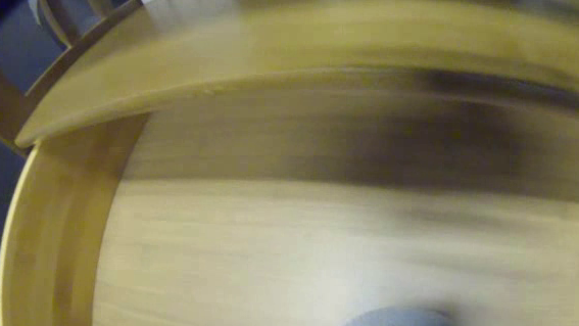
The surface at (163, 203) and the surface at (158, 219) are 12 mm apart.
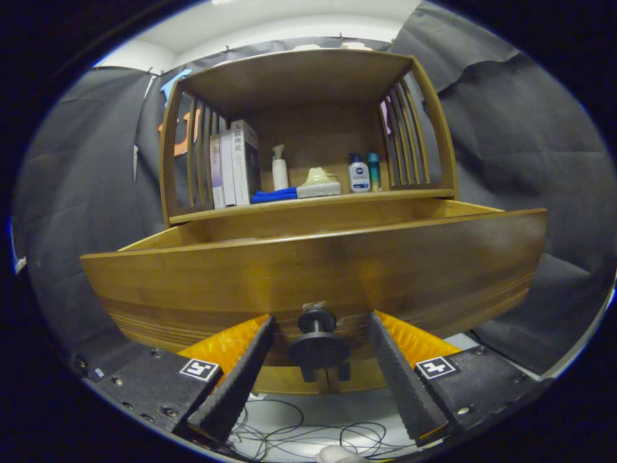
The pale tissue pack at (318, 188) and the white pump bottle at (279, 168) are 331 mm apart.
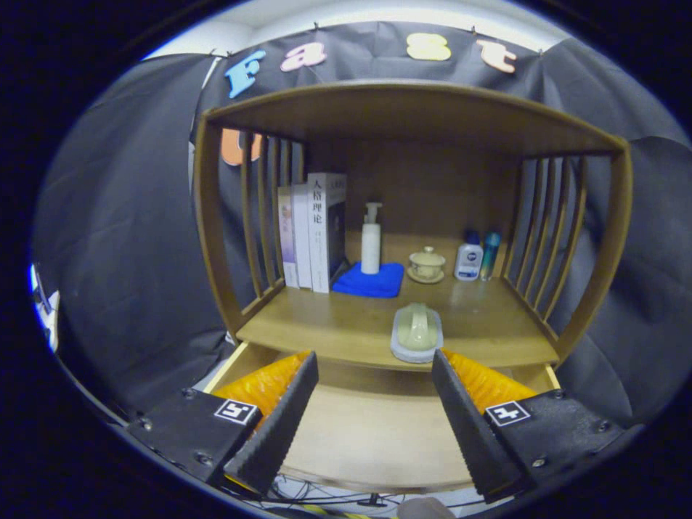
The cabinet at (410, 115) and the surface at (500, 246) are 425 mm apart.
